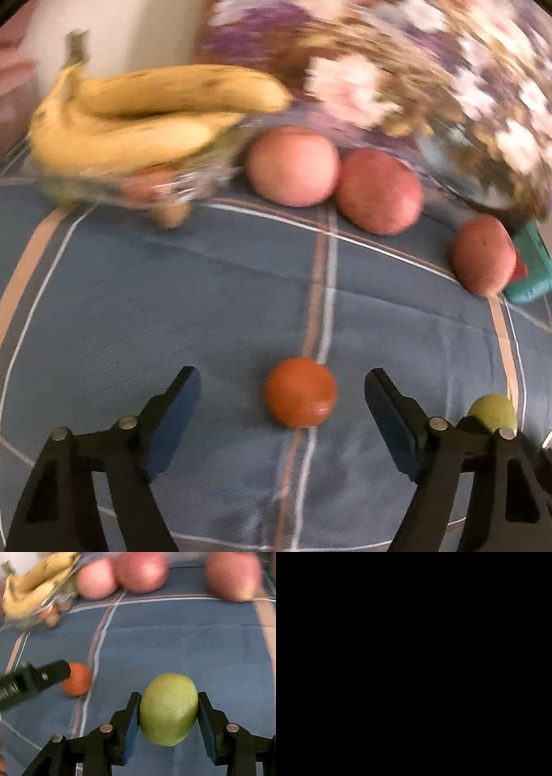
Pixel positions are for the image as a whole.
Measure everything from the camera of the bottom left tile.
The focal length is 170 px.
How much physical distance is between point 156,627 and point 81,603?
16.0 centimetres

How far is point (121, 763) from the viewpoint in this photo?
7.0 centimetres

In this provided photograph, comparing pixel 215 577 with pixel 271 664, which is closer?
pixel 271 664

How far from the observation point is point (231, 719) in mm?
123

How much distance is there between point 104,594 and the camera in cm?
25.0

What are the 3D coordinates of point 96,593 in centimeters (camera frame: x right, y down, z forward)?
(-6.9, -10.9, 24.6)

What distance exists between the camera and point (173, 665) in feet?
0.541

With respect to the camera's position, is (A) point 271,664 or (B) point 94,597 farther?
(B) point 94,597

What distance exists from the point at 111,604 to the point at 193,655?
150 mm

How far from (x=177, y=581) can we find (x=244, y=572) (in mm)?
110

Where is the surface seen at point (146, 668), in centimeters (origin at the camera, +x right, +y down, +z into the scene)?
(0.9, 0.5, 17.3)

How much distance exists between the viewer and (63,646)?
0.233 meters

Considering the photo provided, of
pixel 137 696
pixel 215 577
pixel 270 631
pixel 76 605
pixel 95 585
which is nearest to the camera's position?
pixel 137 696

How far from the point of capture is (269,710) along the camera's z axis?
11.1cm

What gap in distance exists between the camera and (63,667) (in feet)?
0.459

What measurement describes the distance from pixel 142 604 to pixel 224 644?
0.399 feet

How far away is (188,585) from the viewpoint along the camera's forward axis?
21.7 cm

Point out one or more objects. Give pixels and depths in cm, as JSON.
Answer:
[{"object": "orange fruit", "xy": [77, 679], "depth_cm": 16.9}, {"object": "blue checked cloth", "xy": [195, 644], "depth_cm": 16.7}, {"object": "green fruit", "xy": [168, 709], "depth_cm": 9.6}]
